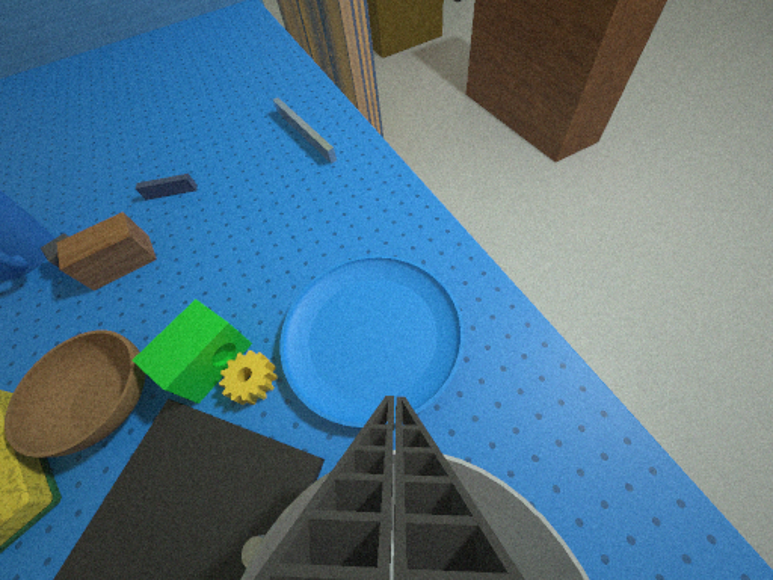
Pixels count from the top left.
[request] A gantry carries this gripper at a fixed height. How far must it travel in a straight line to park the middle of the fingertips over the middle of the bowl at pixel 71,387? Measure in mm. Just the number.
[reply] 246
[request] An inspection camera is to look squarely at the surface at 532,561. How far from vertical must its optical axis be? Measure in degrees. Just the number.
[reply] 60
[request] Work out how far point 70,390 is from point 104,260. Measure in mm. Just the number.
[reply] 121
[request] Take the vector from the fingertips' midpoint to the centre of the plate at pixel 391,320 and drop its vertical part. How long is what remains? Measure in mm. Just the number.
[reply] 82
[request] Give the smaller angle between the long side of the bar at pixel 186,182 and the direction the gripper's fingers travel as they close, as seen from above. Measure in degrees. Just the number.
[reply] 10
